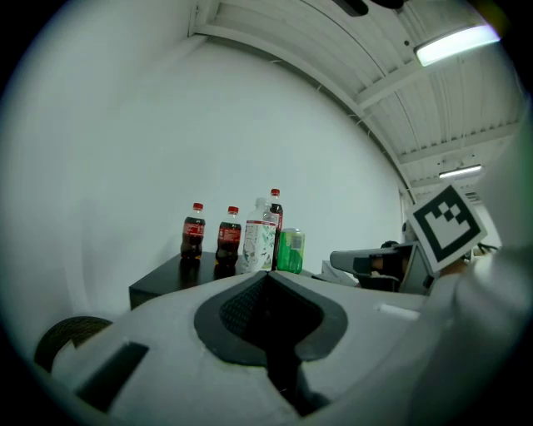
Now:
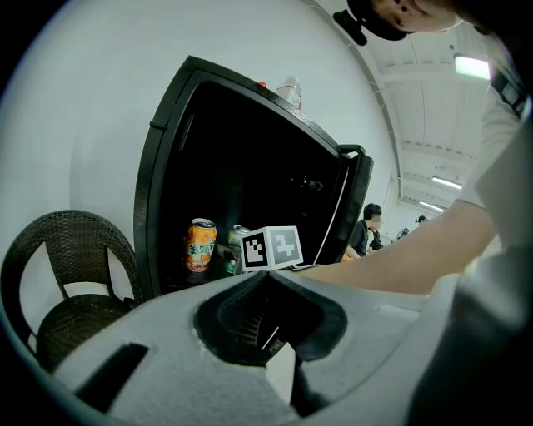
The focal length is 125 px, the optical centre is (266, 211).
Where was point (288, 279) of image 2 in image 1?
on the gripper
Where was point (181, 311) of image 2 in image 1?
on the gripper
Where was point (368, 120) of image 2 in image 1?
[360, 155]
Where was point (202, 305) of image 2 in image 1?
on the gripper
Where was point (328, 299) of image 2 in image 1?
on the gripper
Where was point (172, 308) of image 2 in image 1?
on the gripper
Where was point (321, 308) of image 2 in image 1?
on the gripper
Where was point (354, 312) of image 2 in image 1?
on the gripper
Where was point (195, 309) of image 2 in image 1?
on the gripper
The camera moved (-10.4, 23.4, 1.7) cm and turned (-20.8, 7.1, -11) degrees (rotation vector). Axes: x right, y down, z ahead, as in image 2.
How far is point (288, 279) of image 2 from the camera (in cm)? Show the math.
Same point in image 1: it moves with the camera, so can't triangulate
Depth ~ 9.2 cm
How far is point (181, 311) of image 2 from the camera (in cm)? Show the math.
Same point in image 1: it moves with the camera, so can't triangulate
Depth ~ 4.6 cm
